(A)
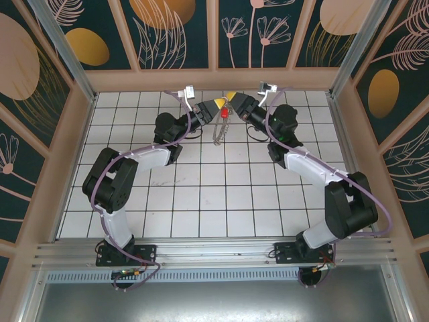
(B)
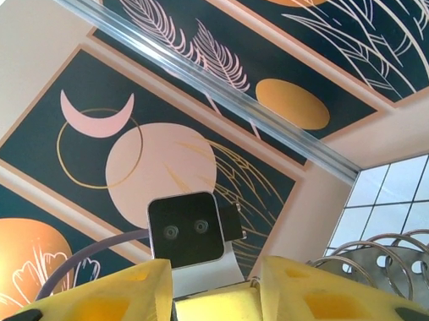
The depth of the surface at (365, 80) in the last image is 55.9 centimeters.
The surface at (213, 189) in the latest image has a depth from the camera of 77.9 centimeters.
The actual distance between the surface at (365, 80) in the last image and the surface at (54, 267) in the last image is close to 69.1 centimeters.
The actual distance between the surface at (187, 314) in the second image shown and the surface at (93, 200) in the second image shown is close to 65.3 centimeters.
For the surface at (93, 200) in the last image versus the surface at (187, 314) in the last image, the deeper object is the surface at (93, 200) in the last image.
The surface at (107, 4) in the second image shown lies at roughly 75.3 centimeters from the camera.
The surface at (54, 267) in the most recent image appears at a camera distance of 67.9 centimeters.
